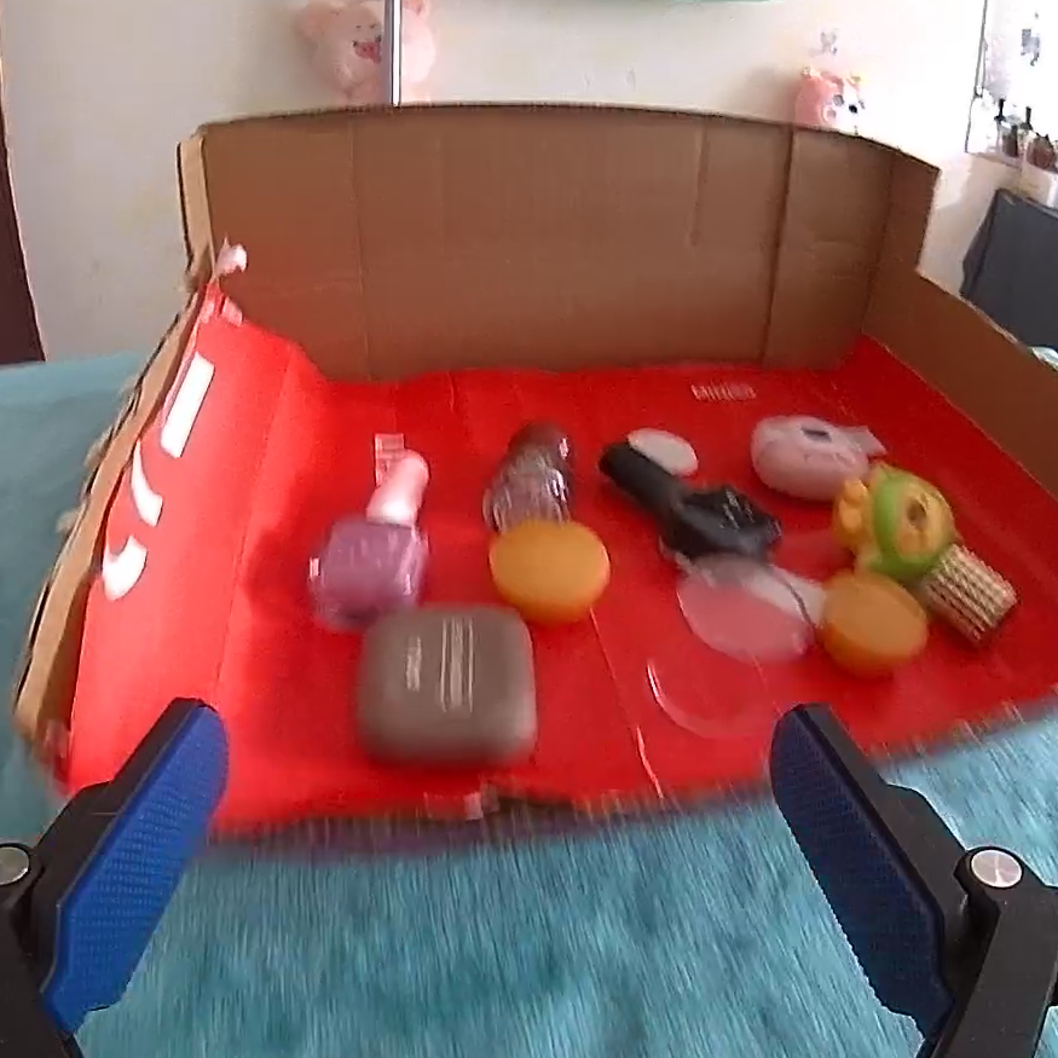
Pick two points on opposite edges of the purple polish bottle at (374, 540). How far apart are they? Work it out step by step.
Physical span ≈ 3.2 cm
Edges: (326, 540), (426, 541)
Span in the image = √((426 − 326)² + (541 − 540)²) = 100 px
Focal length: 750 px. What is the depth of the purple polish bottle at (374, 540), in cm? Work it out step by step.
Depth = focal length × physical span / span in the image = 750 × 3.2 / 100 = 24.0 cm
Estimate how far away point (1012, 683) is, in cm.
20.9
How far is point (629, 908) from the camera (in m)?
0.16
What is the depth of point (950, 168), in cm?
111.9
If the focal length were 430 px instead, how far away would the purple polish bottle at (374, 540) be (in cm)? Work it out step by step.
Depth = focal length × physical span / span in the image = 430 × 3.2 / 100 = 13.8 cm
